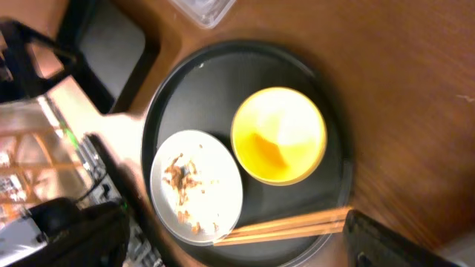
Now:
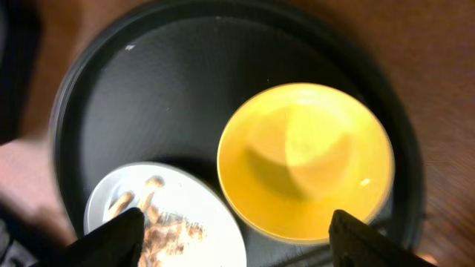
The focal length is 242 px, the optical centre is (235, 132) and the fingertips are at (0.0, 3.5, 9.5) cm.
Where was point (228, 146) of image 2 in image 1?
[241, 125]
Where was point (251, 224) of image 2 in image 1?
[250, 173]
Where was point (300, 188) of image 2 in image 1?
[283, 159]
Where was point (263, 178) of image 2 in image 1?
[262, 150]
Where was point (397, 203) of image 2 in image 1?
[341, 178]
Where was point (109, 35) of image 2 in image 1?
[189, 60]
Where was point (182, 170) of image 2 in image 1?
[212, 137]
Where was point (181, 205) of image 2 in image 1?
[209, 162]
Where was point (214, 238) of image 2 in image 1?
[225, 186]
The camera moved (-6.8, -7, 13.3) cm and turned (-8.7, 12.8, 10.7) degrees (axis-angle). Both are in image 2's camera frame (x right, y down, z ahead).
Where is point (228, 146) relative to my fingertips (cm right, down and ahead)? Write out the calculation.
Match in image 1: (241, 125)
Lens distortion: small
Corrected for the turn = (241, 125) rotated by (8.7, -12.8, -10.7) degrees = (181, 91)
Disparity in y = 91 − 146 = -55 px
Pixels from centre = 91 − 132 = -41 px
Depth = (focal length × move down − pixels from centre × move ahead) ÷ disparity = (242 × (-7) − (-41) × 13.3) ÷ (-55) = (-1694 − (-545.3)) ÷ (-55) = -1148.7 ÷ (-55) = 20.9 cm
Right of the camera = (x − centre x) × depth ÷ focal length = (228 − 235) × 20.9 ÷ 242 = -0.6 cm
Down from the camera = (y − centre y) × depth ÷ focal length = (146 − 132) × 20.9 ÷ 242 = 1.2 cm
From the fingertips = (right, down, depth) − fingertips = (-0.6, 1.2, 20.9) − (0.0, 3.5, 9.5) = (-0.6, -2.3, 11.4) cm
Would the fingertips close on that exact spot? no
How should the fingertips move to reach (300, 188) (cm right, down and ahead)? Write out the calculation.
Match in image 1: (283, 159)
Lens distortion: small
Corrected for the turn = (283, 159) rotated by (8.7, -12.8, -10.7) degrees = (229, 118)
Disparity in x = 229 − 300 = -71 px
Pixels from centre = 229 − 235 = -6 px
Depth = (focal length × move right − pixels from centre × move ahead) ÷ disparity = (242 × (-6.8) − (-6) × 13.3) ÷ (-71) = (-1645.6 − (-79.8)) ÷ (-71) = -1565.8 ÷ (-71) = 22.1 cm
Right of the camera = (x − centre x) × depth ÷ focal length = (300 − 235) × 22.1 ÷ 242 = 5.9 cm
Down from the camera = (y − centre y) × depth ÷ focal length = (188 − 132) × 22.1 ÷ 242 = 5.1 cm
From the fingertips = (right, down, depth) − fingertips = (5.9, 5.1, 22.1) − (0.0, 3.5, 9.5) = (5.9, 1.6, 12.6) cm
Would the fingertips close on that exact spot? no
